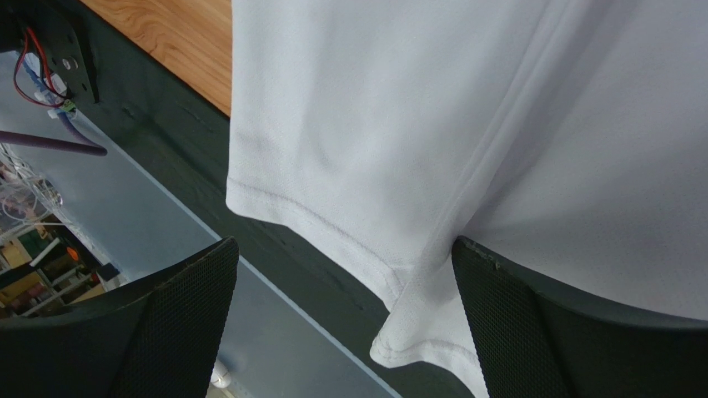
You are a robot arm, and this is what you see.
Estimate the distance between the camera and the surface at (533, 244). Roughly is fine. 5 inches.
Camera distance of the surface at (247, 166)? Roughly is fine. 8 inches.
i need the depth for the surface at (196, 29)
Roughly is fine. 7 inches.
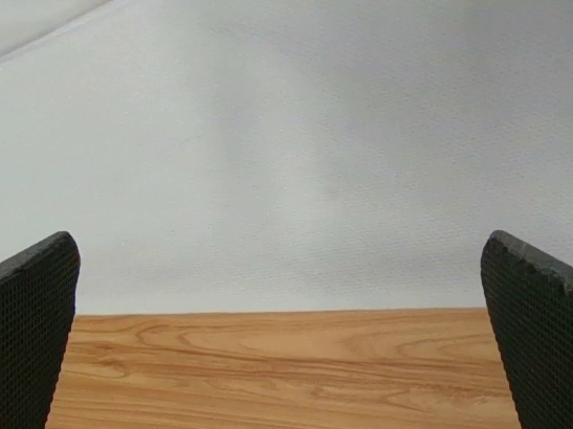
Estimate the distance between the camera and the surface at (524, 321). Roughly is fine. 5 inches.
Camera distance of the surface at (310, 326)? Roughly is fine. 10 inches.
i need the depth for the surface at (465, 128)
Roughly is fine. 8 inches.
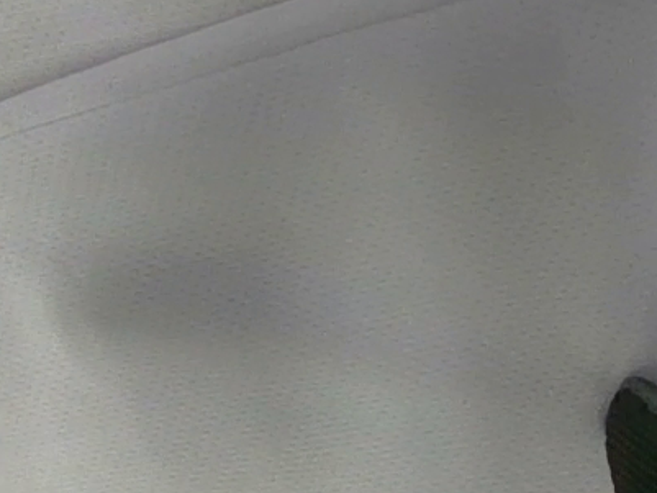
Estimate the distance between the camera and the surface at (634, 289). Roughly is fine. 6 inches.
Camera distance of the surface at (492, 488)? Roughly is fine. 6 inches.
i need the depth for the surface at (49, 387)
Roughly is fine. 7 inches.
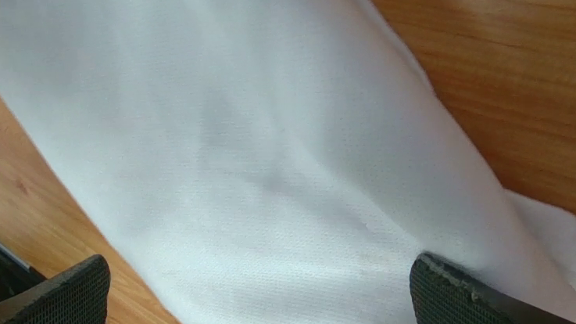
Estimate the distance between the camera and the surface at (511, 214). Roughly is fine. 5 inches.
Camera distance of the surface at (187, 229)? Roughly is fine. 8 inches.
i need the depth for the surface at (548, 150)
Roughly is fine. 6 inches.
